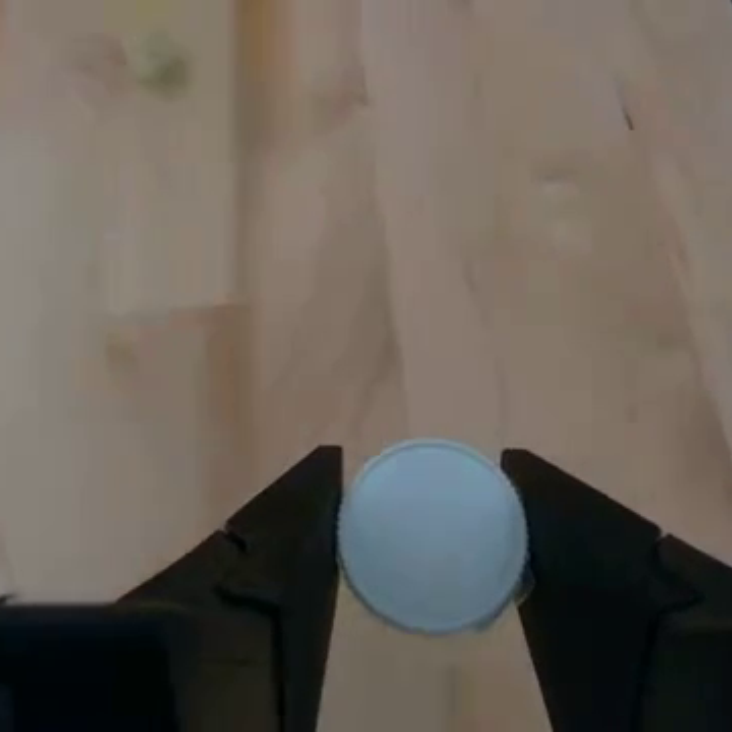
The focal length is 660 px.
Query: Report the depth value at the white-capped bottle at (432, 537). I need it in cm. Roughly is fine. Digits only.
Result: 9
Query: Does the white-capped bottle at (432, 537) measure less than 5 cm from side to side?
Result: Yep.
